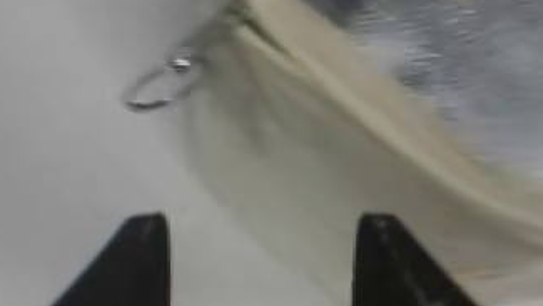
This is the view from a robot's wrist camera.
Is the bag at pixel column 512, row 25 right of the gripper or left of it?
right

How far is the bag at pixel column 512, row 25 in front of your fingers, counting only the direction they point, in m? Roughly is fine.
0.15 m

